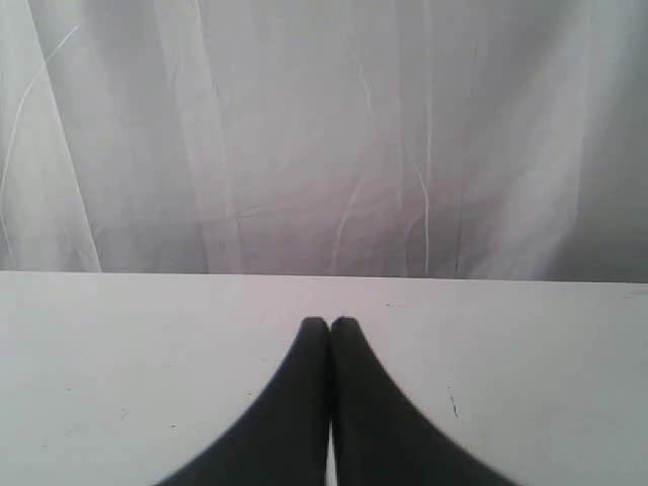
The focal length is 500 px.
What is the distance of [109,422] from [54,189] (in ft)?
1.616

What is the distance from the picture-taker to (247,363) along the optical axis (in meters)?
0.573

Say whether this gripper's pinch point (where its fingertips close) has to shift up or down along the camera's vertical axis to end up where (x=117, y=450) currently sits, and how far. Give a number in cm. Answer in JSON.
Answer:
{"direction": "down", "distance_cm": 17.8}

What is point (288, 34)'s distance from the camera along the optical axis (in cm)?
68.8

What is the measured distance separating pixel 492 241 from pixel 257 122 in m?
0.402

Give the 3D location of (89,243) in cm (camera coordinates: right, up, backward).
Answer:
(-40.7, -4.0, -87.7)

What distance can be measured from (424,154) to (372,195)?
0.102m

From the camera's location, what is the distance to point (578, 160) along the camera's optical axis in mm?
695

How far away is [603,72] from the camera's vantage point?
0.643 m

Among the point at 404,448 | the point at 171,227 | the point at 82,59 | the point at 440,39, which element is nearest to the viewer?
the point at 404,448

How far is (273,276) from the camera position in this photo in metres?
0.774

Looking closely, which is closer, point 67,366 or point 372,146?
point 67,366

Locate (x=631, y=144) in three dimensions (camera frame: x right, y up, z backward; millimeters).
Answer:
(412, 102, -673)

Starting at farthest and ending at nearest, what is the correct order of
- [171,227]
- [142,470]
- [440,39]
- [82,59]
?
[171,227]
[82,59]
[440,39]
[142,470]

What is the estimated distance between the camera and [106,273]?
0.810m

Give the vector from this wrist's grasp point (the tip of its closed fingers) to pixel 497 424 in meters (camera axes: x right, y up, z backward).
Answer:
(0.164, -0.161, -0.357)

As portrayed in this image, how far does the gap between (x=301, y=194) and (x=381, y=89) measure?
0.665 feet

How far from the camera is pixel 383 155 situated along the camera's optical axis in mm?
740

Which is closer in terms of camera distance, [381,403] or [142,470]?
[381,403]

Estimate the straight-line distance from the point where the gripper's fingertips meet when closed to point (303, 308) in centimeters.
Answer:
57.0

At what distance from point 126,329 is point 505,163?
0.566 m

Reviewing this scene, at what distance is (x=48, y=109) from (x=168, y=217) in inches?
9.60

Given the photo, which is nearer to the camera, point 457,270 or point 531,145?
point 531,145

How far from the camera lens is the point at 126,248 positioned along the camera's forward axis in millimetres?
872

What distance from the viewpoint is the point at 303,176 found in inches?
30.43

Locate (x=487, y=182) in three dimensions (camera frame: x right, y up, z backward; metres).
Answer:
(0.241, 0.056, -0.732)

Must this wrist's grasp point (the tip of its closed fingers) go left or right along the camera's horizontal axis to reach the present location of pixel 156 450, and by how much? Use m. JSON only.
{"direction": "left", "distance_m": 0.154}
